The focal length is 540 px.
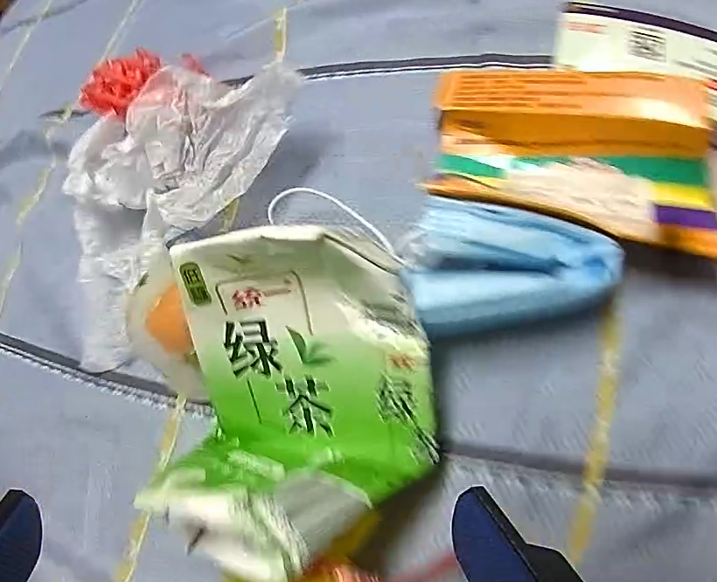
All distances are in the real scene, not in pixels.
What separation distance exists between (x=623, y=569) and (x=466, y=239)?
0.111m

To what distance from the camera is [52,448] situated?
0.216 m

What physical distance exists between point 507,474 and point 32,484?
0.212 meters

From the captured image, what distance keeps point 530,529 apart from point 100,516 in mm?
171

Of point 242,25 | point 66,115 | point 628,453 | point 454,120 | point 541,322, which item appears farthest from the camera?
point 66,115

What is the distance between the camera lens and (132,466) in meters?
0.200

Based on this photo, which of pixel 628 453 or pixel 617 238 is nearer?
pixel 628 453

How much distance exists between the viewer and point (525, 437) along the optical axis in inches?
6.33

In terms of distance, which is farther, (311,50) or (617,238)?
(311,50)

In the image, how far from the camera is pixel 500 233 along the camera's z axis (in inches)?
5.99

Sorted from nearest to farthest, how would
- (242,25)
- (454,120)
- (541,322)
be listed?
(541,322) → (454,120) → (242,25)

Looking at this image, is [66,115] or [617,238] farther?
[66,115]

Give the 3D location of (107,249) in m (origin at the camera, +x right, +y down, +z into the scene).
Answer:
(-0.123, -0.023, 0.247)

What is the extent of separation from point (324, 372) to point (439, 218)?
56 mm

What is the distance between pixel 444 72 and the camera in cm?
22.4

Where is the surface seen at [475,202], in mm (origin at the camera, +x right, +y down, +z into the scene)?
(37, -28, 164)

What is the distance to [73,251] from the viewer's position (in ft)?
0.852

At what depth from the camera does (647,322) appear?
161mm

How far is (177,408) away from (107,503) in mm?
54

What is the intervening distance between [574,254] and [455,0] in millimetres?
161

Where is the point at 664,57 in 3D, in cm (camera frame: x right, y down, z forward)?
(12.1, -9.0, 16.8)

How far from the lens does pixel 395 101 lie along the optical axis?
0.226 meters

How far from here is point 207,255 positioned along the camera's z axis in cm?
15.2
